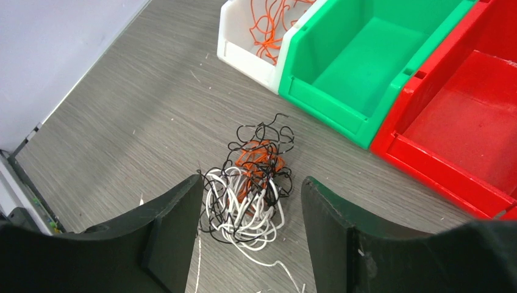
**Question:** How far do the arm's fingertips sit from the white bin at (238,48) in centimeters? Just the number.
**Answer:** 24.4

